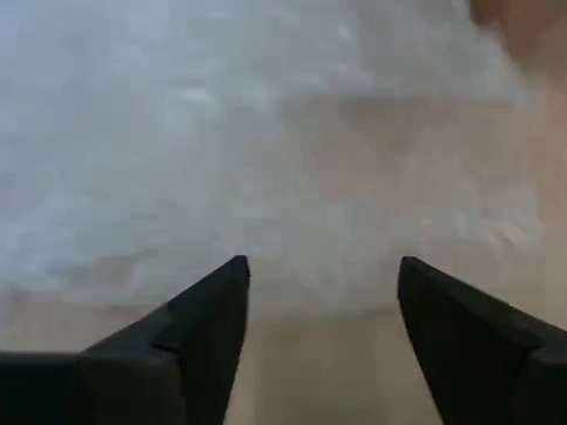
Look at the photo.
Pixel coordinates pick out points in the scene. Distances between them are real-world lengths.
The segment joining pixel column 232, row 274 and pixel column 15, row 289 has a length of 3.7 in.
From the lens, pixel column 455, row 341 is about 2.9 in away.
As the crow flies, pixel column 208, row 83 to pixel column 455, row 341 is 5.7 in.
